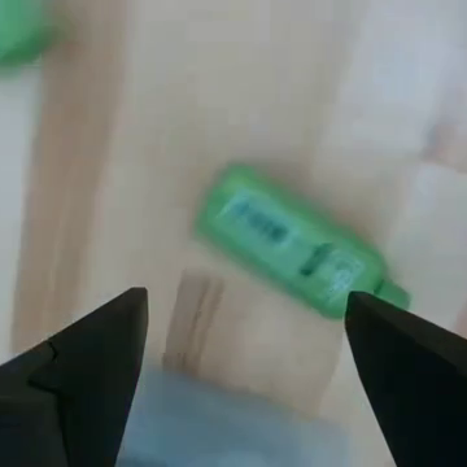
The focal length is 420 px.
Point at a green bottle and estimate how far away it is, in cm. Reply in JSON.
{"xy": [263, 226], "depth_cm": 17.3}
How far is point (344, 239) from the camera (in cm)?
17.6
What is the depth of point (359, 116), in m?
0.179
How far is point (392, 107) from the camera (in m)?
0.176
